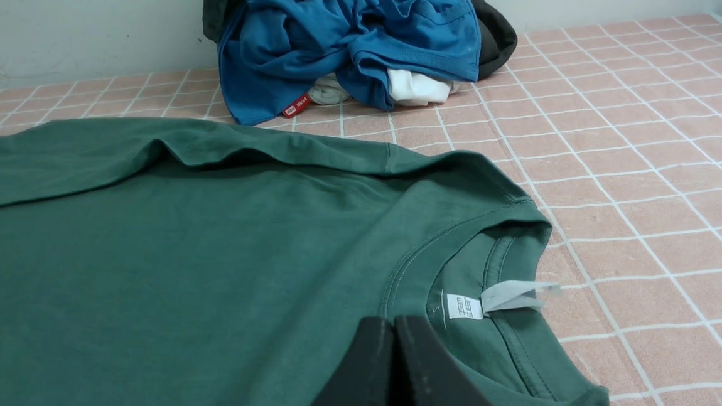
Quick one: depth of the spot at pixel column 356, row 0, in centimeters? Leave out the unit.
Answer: 54.6
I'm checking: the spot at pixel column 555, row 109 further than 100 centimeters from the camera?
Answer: no
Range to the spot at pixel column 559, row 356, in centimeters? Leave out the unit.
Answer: 29.8
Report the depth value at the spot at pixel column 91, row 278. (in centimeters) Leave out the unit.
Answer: 39.4
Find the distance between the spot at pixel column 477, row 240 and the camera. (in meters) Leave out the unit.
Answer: 0.385
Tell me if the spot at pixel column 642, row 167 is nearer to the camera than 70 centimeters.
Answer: yes
